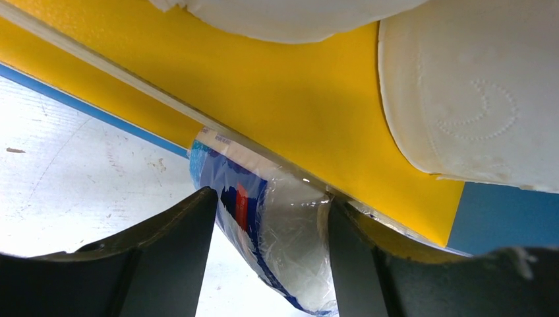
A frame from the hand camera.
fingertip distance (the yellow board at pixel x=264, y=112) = 7.5 centimetres
